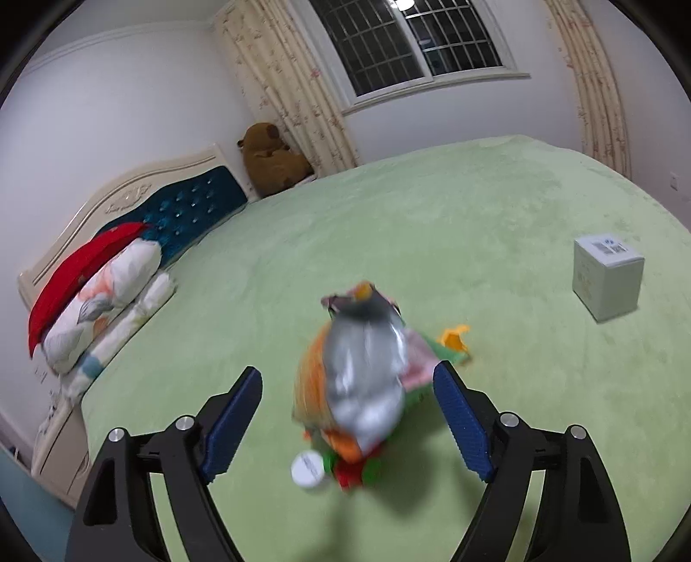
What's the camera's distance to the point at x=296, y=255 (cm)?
60 cm
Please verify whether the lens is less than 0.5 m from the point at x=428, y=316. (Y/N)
Y
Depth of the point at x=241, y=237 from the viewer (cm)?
106 cm
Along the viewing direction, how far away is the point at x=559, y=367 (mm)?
165 mm
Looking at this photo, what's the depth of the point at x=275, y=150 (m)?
1.90 m
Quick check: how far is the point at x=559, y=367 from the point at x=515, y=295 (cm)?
10 cm
